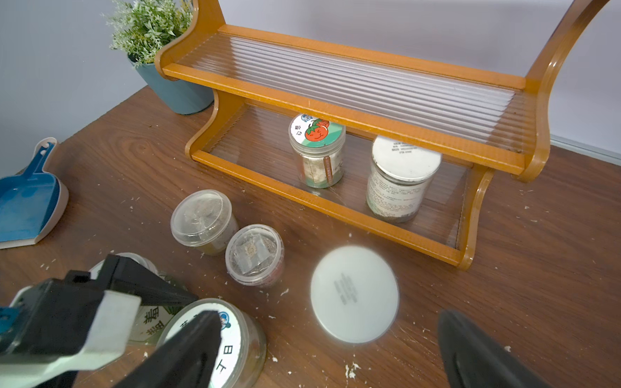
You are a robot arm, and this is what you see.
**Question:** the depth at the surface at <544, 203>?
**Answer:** 0.370 meters

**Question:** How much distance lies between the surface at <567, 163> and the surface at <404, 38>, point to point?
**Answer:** 0.368 meters

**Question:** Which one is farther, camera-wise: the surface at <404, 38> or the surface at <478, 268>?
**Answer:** the surface at <404, 38>

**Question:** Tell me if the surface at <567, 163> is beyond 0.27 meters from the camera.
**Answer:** yes

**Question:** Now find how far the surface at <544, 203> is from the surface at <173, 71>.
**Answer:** 0.614 meters

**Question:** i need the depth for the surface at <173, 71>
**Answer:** 0.356 meters

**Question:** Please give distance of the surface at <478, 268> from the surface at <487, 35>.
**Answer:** 0.354 meters

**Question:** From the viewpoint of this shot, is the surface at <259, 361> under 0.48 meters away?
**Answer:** yes

